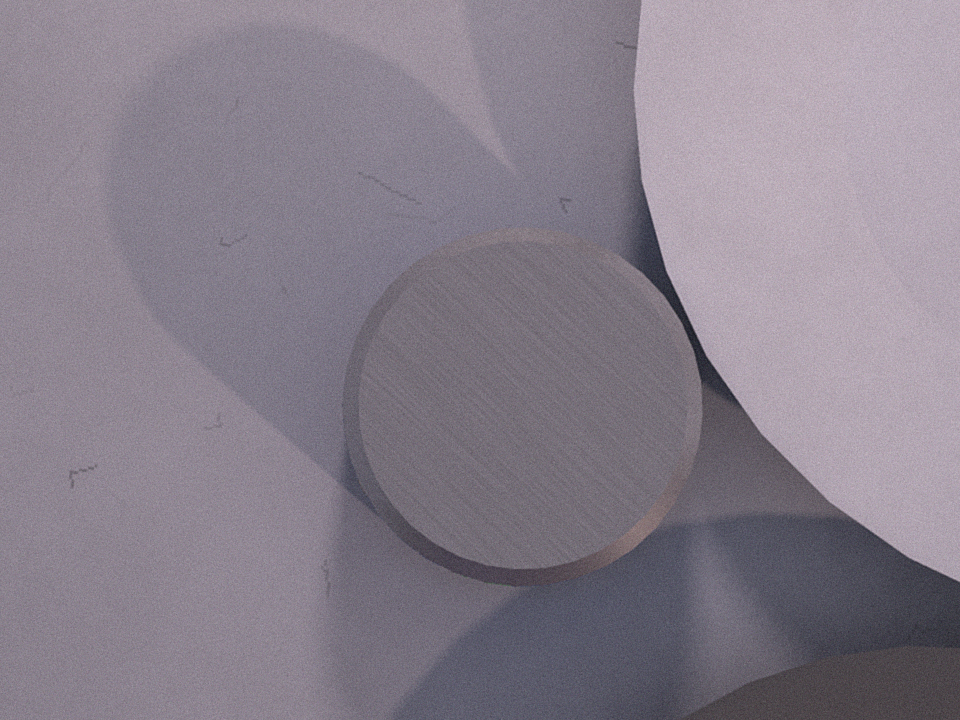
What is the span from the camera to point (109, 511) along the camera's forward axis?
45.3 centimetres

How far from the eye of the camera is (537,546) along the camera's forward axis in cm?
41.7

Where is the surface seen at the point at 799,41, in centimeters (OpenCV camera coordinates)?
(8.1, -8.1, 45.8)

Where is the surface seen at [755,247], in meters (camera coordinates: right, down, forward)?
(0.068, -0.028, 0.445)

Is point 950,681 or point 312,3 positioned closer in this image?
point 950,681

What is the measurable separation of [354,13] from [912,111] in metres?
0.15

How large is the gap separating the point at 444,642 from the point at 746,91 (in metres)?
0.16

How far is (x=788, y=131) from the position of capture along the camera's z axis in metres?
0.46

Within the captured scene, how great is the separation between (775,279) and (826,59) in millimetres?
61

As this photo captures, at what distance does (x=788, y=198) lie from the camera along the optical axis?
45.2cm

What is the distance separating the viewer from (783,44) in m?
0.46

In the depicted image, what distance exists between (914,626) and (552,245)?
5.25 inches

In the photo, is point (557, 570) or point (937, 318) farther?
point (937, 318)

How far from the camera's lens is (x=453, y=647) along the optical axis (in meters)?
0.45

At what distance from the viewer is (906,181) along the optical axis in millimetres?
458

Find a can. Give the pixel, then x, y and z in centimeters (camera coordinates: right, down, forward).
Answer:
[522, 407], at (1.0, 1.1, 42.1)

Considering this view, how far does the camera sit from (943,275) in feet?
1.50

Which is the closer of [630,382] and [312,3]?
[630,382]
